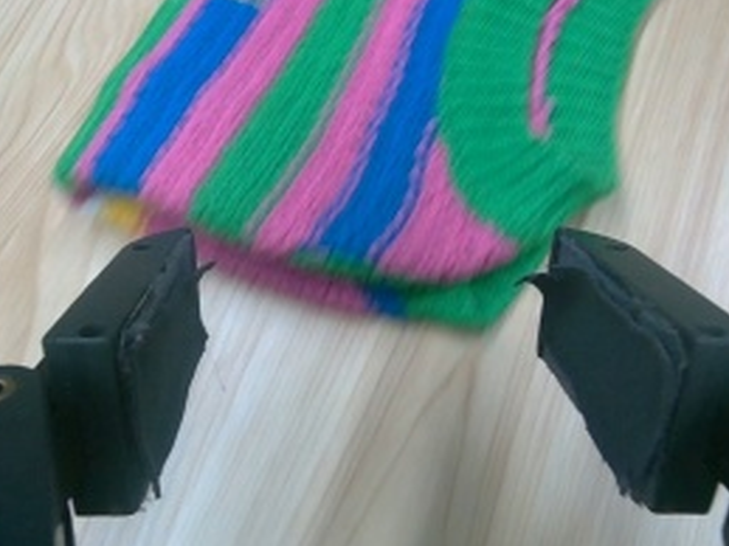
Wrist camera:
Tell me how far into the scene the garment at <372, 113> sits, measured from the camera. Approx. 15.9 cm
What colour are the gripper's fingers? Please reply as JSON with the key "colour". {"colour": "black"}
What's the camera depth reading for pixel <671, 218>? Approx. 15.1 cm
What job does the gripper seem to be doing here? Handling or folding knitwear
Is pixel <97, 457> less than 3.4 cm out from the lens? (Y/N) N
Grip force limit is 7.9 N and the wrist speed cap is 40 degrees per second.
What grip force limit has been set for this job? 7.9 N
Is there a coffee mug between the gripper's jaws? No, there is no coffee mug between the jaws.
